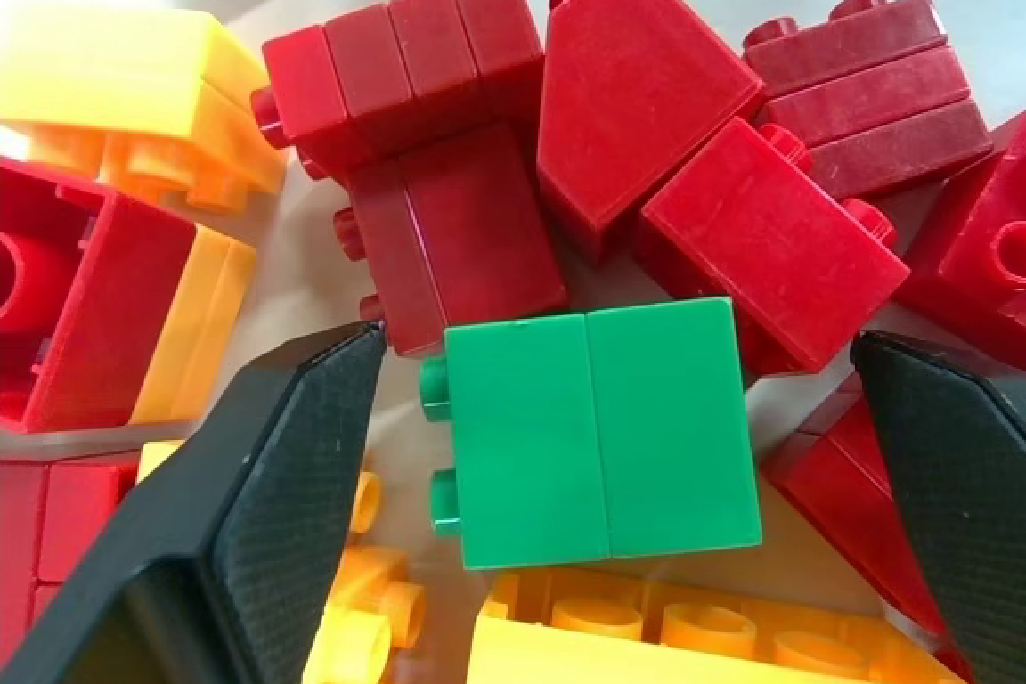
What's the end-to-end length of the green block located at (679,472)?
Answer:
1.2 inches
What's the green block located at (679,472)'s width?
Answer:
0.7 inches
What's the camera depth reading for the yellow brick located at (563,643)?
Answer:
3.4 inches
